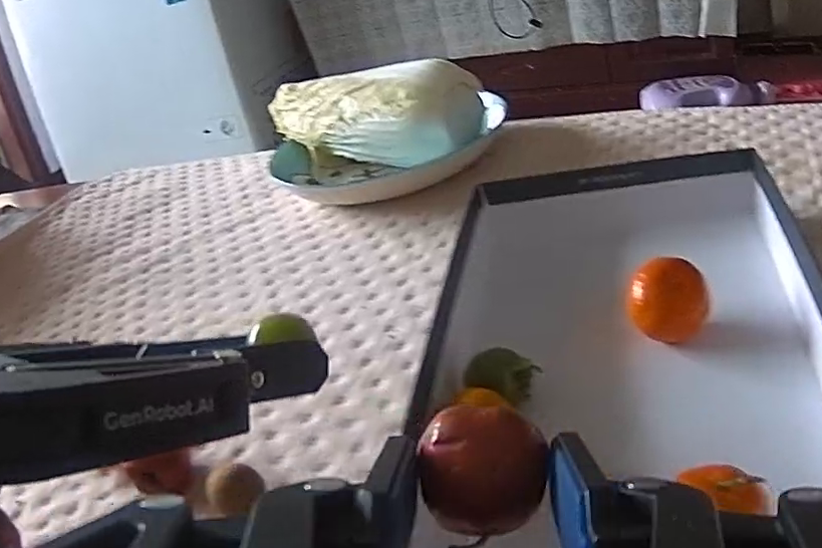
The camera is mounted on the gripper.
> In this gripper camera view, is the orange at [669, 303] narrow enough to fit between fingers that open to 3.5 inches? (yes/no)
yes
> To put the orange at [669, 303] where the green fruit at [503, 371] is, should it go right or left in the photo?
left
